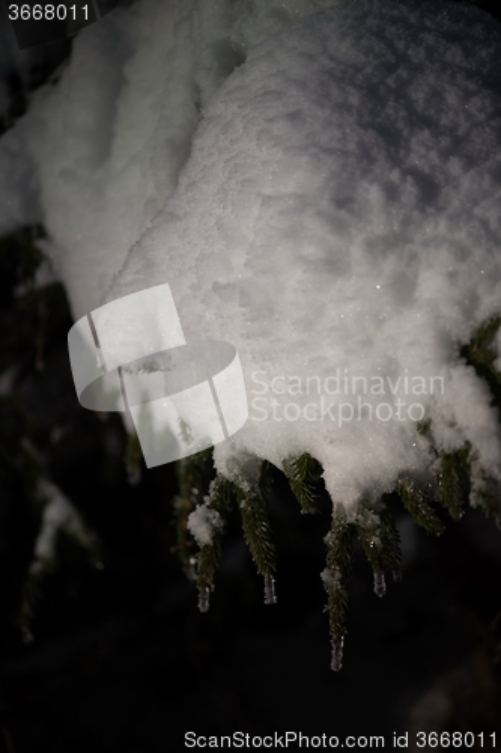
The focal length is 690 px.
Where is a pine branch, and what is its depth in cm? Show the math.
Location: (339, 571)
Edges: (337, 645), (340, 508)
Apparent size = sqrt((340 - 337)^2 + (645 - 508)^2) = 137 px
Actual size: about 8.5 cm
Distance from the camera = focal length * actual size / apparent size = 690 * 8.5 / 137 = 42.8 cm
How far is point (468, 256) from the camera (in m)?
0.399
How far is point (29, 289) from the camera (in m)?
0.592
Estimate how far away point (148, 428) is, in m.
0.512
